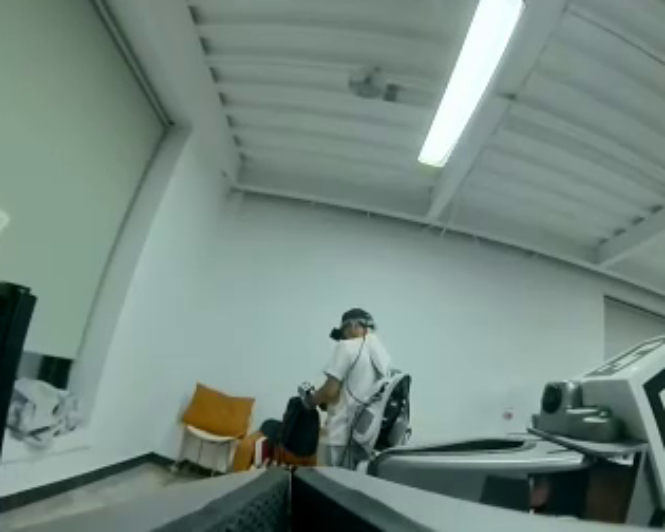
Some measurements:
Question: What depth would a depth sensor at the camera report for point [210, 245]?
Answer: About 9.4 ft

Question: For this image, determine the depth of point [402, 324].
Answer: About 9.3 ft

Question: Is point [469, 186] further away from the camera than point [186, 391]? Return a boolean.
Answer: True

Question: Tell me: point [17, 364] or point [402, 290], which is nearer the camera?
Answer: Point [17, 364]

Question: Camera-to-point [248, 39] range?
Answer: About 6.2 ft

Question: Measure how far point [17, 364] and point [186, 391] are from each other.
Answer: About 6.6 ft

